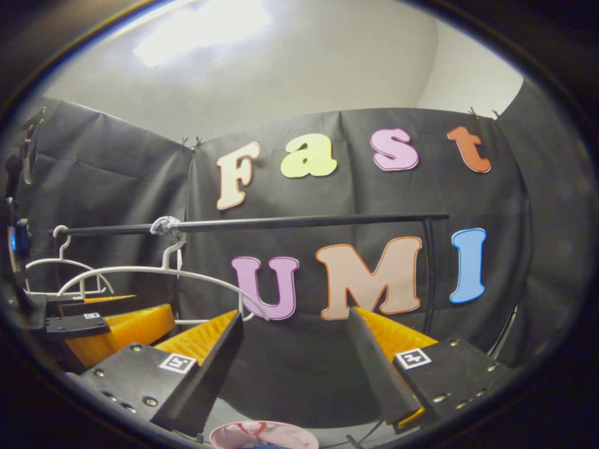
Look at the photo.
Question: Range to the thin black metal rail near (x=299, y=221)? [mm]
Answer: About 297mm.

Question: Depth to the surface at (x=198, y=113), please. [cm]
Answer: The camera is 95.8cm from the surface at (x=198, y=113).

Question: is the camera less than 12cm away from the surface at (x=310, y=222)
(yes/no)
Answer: no

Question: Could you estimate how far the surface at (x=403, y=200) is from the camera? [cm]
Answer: 63.4cm, roughly.

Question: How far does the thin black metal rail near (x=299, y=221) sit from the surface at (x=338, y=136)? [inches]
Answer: Straight line: 26.8in.

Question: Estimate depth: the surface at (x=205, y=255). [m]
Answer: I'd estimate 0.844m.

